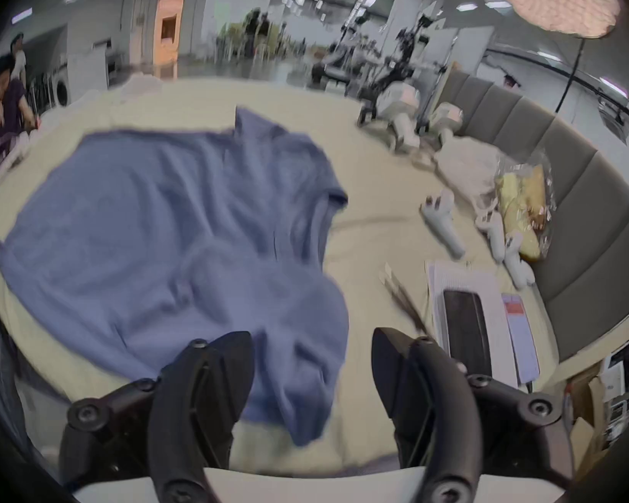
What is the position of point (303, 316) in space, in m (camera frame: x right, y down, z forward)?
(-0.011, 0.064, 0.208)

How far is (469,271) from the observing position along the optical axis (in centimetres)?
30.1

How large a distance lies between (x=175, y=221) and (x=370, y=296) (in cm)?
26.6

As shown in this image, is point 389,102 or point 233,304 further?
point 389,102

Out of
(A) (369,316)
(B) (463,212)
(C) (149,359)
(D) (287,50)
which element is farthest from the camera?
(D) (287,50)

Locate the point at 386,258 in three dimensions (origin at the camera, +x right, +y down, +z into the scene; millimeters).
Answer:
(100, 10, 294)

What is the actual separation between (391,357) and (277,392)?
0.382 ft

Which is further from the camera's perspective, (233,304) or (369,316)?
(369,316)

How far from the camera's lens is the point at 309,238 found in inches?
10.64

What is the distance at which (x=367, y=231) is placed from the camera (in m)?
0.316

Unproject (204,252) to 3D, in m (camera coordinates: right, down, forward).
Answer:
(-0.125, 0.003, 0.229)

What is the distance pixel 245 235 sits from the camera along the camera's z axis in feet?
0.868

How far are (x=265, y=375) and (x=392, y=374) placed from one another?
0.123 m

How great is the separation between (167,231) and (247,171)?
168mm

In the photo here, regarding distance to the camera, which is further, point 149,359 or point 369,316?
point 369,316

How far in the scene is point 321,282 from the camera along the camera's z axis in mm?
232

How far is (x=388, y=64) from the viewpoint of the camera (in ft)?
5.925

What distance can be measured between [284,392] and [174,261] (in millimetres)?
181

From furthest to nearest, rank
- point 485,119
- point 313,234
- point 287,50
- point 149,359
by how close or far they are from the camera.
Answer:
point 287,50, point 485,119, point 313,234, point 149,359

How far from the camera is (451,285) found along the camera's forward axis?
0.278 metres

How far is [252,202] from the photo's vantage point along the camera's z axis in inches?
11.82

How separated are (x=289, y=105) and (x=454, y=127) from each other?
59.0cm

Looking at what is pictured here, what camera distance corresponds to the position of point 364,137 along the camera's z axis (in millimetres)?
553
